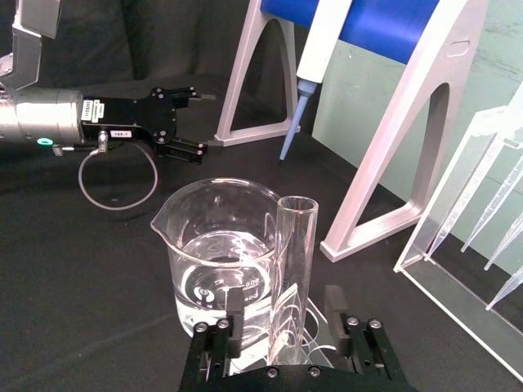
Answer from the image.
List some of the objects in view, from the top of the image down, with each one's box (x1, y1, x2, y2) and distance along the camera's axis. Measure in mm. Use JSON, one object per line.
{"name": "pipette stand", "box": [395, 83, 523, 382], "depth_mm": 251}
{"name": "white pipette", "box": [461, 156, 523, 252], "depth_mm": 263}
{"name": "glass beaker", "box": [151, 178, 279, 344], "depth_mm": 285}

